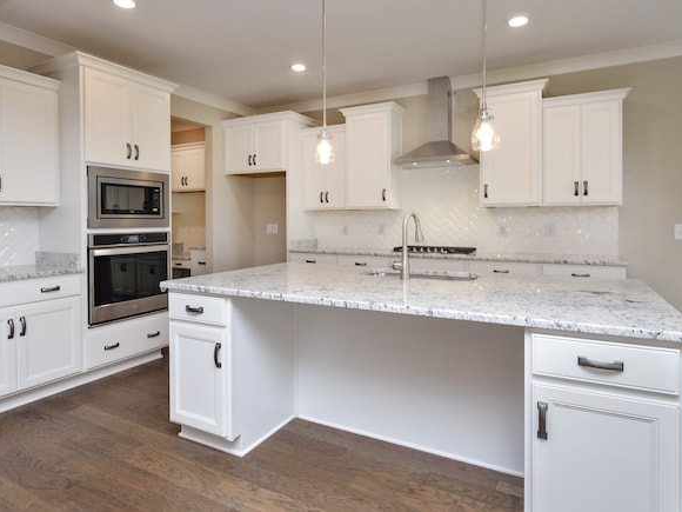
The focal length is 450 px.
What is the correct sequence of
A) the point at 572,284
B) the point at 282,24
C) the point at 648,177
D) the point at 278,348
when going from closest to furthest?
1. the point at 572,284
2. the point at 278,348
3. the point at 282,24
4. the point at 648,177

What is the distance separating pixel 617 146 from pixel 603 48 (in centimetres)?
85

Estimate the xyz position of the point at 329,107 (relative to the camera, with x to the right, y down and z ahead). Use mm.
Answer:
(-130, -1713, 5159)

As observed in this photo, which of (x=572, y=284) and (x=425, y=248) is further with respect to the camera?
(x=425, y=248)

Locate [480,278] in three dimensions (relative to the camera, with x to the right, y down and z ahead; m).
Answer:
(0.75, 0.12, 2.41)

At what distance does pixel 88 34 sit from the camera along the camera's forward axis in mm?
3316

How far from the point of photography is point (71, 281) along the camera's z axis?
319cm

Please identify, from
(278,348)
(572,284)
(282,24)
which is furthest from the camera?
(282,24)

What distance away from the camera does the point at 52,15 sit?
301cm

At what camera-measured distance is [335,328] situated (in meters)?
2.54

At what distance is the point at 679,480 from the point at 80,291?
138 inches

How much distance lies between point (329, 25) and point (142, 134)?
68.9 inches

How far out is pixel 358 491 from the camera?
2.00 meters

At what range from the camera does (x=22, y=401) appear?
297 cm

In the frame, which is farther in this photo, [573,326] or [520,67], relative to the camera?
[520,67]

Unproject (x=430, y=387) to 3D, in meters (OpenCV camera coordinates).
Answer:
(0.46, 0.67, 2.28)

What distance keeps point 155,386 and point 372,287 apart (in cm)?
208

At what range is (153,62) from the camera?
155 inches

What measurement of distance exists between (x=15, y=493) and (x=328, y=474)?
4.58 ft

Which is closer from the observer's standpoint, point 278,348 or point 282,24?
point 278,348

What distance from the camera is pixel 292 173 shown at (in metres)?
4.94

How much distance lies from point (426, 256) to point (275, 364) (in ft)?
6.39

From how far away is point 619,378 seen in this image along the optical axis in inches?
55.8
